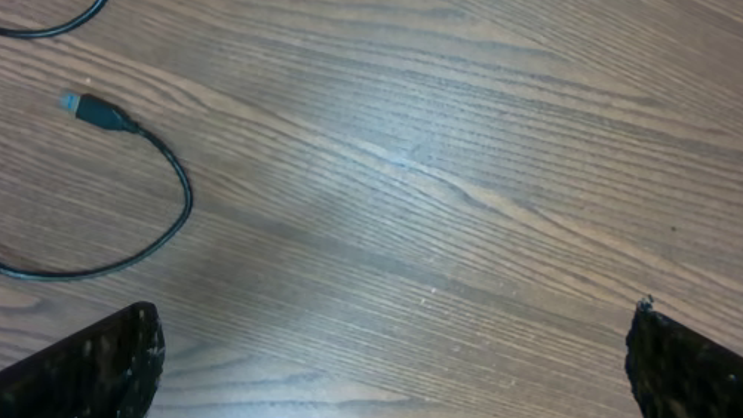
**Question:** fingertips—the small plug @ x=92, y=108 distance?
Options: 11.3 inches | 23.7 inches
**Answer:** 11.3 inches

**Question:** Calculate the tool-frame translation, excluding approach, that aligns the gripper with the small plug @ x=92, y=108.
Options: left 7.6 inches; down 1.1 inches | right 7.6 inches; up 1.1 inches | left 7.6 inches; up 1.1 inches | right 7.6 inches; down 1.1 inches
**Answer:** left 7.6 inches; down 1.1 inches

